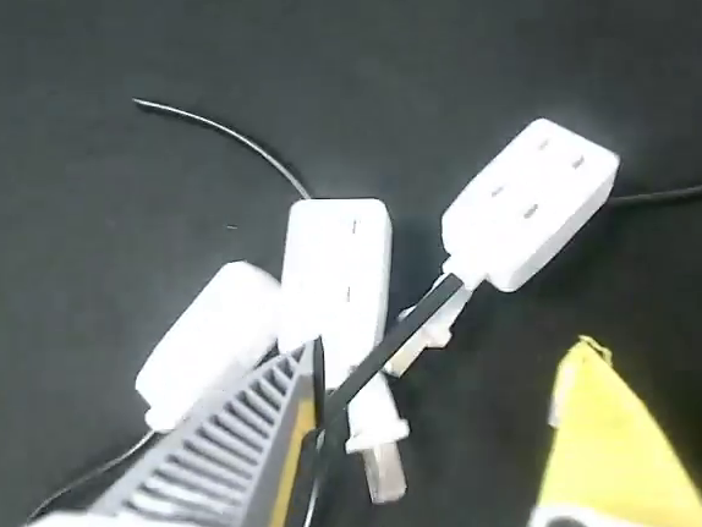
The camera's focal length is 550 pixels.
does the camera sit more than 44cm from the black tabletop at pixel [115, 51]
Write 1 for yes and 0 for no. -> 0
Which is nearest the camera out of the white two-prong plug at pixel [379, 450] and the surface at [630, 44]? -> The white two-prong plug at pixel [379, 450] sits closer.
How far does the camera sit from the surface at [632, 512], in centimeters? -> Depth: 7.8cm.
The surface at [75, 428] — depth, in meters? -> It's 0.191m away.
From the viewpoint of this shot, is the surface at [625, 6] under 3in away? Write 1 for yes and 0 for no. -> 0
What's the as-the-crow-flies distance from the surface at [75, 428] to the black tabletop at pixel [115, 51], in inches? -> ~5.5in
